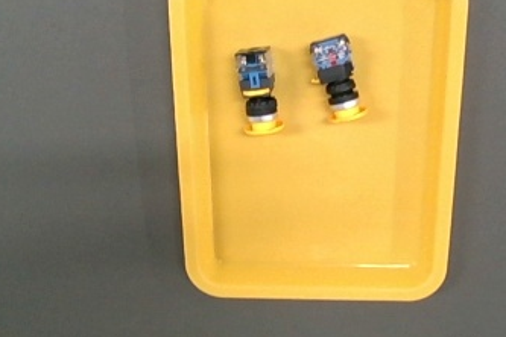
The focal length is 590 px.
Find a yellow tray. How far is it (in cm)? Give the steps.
Location: (321, 208)
Endpoints: (177, 130), (458, 130)
Size in the image = 458 - 177 = 281 px
Physical size ≈ 26.6 cm
Distance = focal length × physical size / size in the image = 590 × 26.6 / 281 = 55.9 cm
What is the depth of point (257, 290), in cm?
61.6
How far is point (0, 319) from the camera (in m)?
0.662
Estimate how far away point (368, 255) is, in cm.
62.2
